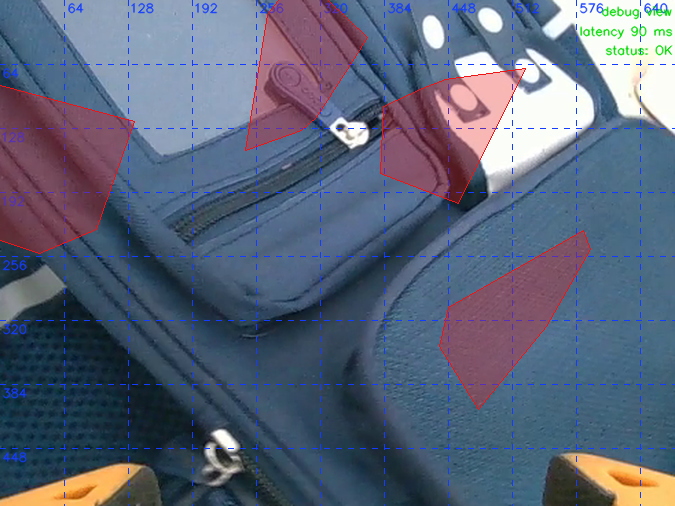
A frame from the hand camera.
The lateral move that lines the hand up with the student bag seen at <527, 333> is 6.1 cm right.
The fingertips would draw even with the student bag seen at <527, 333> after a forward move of 8.7 cm.
